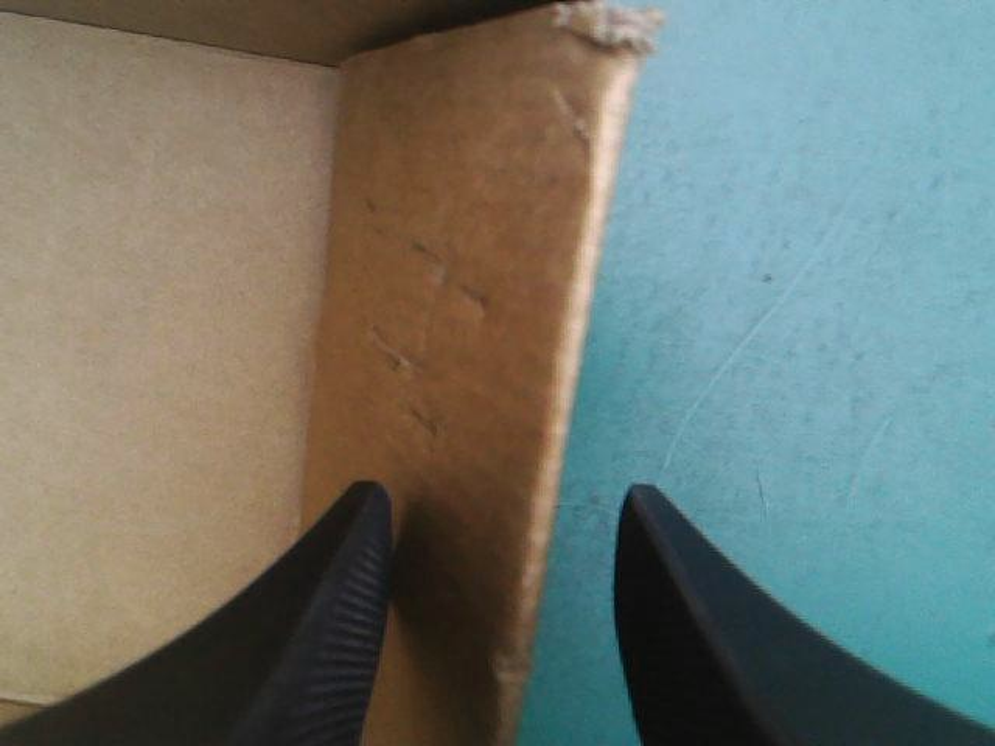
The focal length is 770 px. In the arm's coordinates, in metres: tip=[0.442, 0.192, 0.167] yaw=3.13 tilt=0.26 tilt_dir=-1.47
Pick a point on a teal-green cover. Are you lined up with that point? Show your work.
Teal-green cover: pixel (789, 358)
Spot straight below the gripper: (503, 538)
Error right in the image ≈ 0.070 m
Error up in the image ≈ 0.022 m
Image right, in the arm's axes = (cos(yaw), sin(yaw)) = (cos(3.13), sin(3.13)) = (-1.000, 0.012)
Image up, in the arm's axes = (-sin(yaw), cos(yaw)) = (-0.012, -1.000)
Move = error right × image right + error up × image up = 0.070 × (-1.000, 0.012) + 0.022 × (-0.012, -1.000) = (-0.070, -0.021) m
Goal = tip + move = (0.442, 0.192) + (-0.070, -0.021) = (0.372, 0.171) m
Length of the move = √((-0.070)² + (-0.021)²) = 0.073 m
Lined up (within 0.02 m)? 0.073 ≥ 0.02, so no
